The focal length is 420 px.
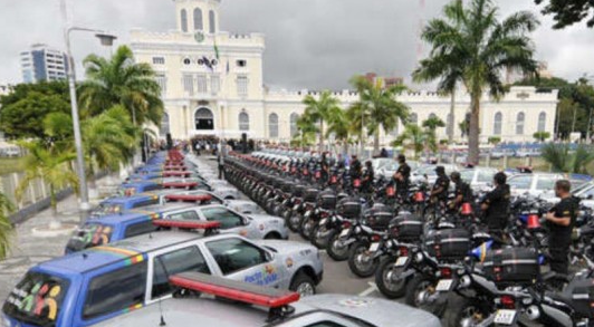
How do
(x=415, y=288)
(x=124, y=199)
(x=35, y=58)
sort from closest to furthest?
(x=415, y=288)
(x=124, y=199)
(x=35, y=58)

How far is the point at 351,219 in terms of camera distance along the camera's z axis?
26.7 ft

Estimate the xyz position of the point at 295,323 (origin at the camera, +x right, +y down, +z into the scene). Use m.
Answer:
(-0.01, 1.01, 2.55)

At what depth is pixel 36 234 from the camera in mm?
11484

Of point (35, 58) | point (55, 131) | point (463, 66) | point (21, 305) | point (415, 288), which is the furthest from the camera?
point (35, 58)

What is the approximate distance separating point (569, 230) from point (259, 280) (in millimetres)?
4365

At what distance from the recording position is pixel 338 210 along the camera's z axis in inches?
335

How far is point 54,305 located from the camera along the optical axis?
11.7 ft

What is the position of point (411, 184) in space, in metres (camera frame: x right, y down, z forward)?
(3.63, 0.69, 13.06)

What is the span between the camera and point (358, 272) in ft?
24.2

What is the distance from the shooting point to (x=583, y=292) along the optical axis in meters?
3.53

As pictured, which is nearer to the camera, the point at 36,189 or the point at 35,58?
the point at 36,189

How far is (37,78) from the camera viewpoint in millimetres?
60727

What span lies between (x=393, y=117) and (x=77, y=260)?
2700cm

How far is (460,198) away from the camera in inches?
326

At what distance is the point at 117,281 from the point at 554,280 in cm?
548

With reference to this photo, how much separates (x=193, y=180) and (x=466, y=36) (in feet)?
43.8

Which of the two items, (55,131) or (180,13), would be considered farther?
(180,13)

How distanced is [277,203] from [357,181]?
8.48 ft

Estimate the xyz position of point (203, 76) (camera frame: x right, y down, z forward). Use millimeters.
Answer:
(-16274, -15120, 74217)

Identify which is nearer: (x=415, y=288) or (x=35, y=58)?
(x=415, y=288)

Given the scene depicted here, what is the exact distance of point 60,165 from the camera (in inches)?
495

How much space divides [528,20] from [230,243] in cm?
1730
